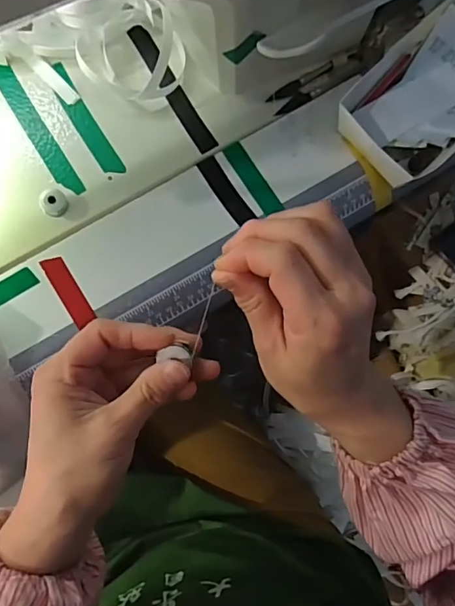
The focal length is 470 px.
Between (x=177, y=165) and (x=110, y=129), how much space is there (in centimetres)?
6.3

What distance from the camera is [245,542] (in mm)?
431

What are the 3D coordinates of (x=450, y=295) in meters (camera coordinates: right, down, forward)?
(0.278, -0.006, 0.600)

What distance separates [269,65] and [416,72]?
5.10 inches

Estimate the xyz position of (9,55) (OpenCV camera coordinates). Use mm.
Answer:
(-187, -208, 426)

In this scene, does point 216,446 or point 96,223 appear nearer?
point 96,223

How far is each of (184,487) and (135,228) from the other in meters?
0.29

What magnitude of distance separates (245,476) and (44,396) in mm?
336

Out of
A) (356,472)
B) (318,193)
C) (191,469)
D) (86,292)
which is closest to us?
(356,472)

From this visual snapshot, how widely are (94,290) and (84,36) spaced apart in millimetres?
218

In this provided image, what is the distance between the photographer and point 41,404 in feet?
0.80

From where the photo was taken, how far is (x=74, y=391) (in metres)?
0.24

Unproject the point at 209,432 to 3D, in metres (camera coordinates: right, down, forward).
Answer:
(-0.022, 0.154, 0.536)

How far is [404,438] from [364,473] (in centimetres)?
3.6

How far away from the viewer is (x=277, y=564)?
15.52 inches

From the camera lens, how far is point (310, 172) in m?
0.43

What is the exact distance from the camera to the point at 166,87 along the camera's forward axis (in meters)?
0.43

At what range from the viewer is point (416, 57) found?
0.45 m

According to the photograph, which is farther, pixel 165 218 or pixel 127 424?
pixel 165 218

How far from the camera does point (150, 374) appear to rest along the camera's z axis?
251 mm

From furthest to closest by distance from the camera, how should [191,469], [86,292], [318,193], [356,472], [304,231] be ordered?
[191,469] → [318,193] → [86,292] → [356,472] → [304,231]

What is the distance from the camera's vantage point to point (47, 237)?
0.39 metres

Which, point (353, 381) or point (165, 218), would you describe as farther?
point (165, 218)
